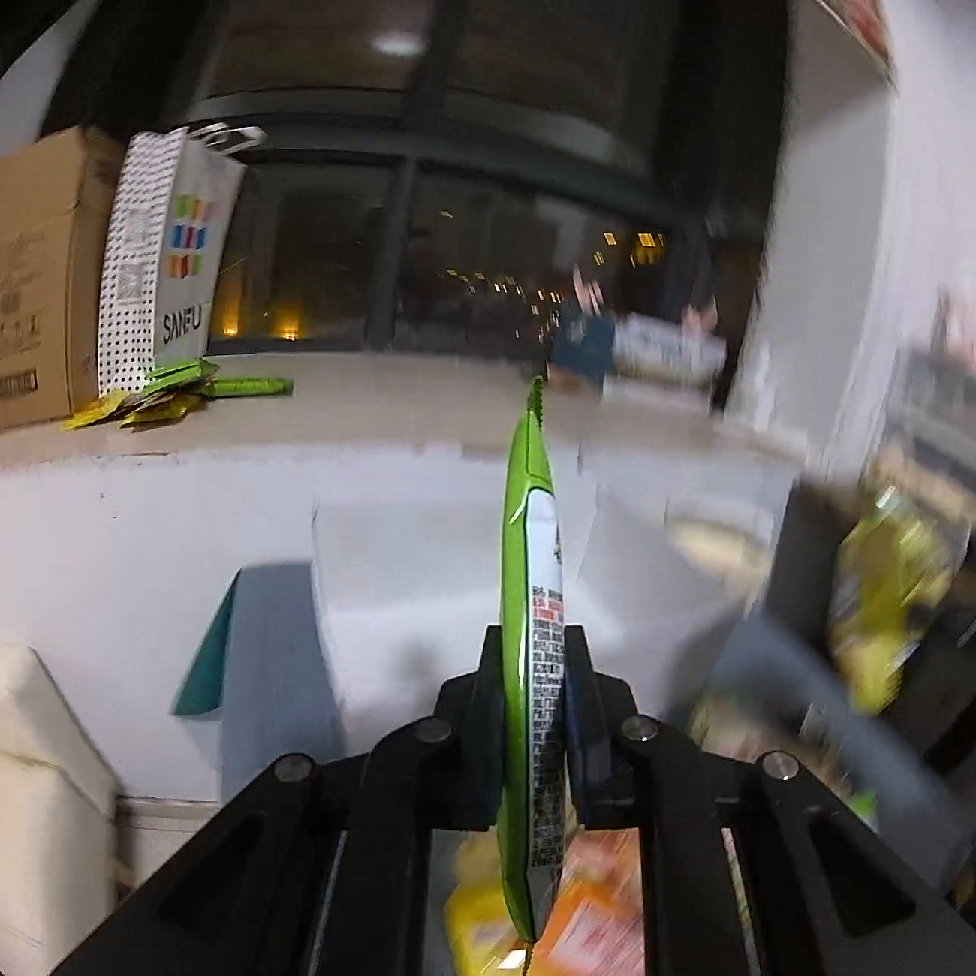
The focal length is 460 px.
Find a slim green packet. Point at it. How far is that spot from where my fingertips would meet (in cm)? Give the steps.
Where the fingertips would meet: at (533, 640), depth: about 13.1 cm
Slim green packet: at (532, 570), depth: about 11.9 cm
Ahead = object depth - fingertip depth = 11.9 - 13.1 = -1.2 cm
Right of the fingertips: about 0.0 cm
Down from the fingertips: about -2.2 cm
Total distance = sqrt(ahead^2 + right^2 + down^2) = sqrt((-1.2)^2 + 0.0^2 + (-2.2)^2) = 2.5 cm
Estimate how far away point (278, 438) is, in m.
0.40
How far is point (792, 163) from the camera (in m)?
0.66
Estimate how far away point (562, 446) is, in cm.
52.5
